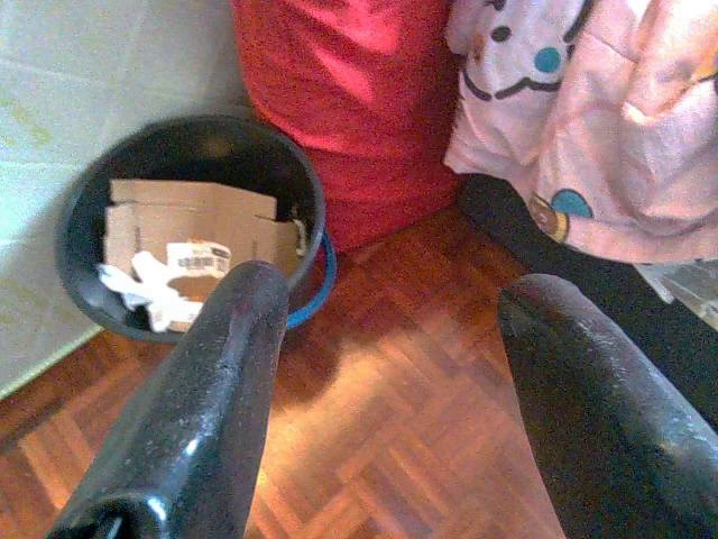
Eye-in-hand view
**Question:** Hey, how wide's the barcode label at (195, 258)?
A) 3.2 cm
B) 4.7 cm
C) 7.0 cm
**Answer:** B) 4.7 cm

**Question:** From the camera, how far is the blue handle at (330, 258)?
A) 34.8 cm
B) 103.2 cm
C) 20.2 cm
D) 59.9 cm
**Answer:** D) 59.9 cm

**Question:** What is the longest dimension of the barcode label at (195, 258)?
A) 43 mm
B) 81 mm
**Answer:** B) 81 mm

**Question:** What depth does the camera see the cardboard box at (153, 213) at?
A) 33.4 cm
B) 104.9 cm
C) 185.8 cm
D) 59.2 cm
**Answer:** D) 59.2 cm

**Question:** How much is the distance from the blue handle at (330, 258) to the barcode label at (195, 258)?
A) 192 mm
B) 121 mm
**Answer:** A) 192 mm

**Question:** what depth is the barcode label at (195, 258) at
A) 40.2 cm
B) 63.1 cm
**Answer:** B) 63.1 cm

